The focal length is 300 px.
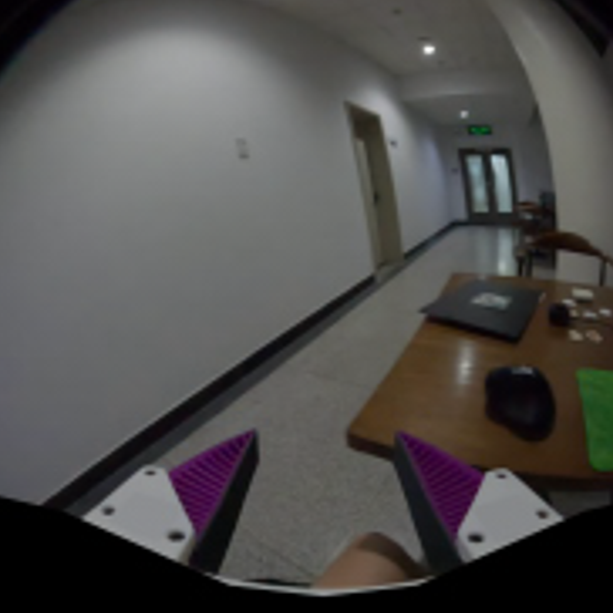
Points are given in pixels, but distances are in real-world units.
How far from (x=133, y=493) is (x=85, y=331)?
1448mm

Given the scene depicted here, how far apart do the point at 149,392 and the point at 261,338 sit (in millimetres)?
867

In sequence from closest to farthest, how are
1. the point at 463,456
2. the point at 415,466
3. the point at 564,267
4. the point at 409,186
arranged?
the point at 415,466
the point at 463,456
the point at 564,267
the point at 409,186

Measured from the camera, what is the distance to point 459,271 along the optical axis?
10.183ft

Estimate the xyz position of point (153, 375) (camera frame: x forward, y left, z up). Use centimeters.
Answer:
(142.3, 84.2, -35.8)

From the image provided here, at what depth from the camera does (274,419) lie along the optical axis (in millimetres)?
1470

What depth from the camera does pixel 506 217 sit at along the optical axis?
5176mm

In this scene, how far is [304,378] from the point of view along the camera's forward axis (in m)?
1.779

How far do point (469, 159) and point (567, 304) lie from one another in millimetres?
6503

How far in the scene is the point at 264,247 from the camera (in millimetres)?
1976

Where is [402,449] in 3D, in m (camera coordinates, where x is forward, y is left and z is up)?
(0.119, -0.044, -0.066)

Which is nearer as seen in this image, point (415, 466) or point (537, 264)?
point (415, 466)

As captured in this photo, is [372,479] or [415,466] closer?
[415,466]

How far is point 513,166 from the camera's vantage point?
4.613m

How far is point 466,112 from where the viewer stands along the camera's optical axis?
4.125m

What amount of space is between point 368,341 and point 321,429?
885 mm

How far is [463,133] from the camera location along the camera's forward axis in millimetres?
5051

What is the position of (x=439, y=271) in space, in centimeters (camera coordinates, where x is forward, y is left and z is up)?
(325.2, -157.3, 44.5)

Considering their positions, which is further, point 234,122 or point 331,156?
point 331,156

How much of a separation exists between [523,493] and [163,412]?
1.752 metres

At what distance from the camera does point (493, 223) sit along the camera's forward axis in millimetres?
5527

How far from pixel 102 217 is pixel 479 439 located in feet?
5.187

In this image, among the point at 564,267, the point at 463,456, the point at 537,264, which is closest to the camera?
the point at 463,456
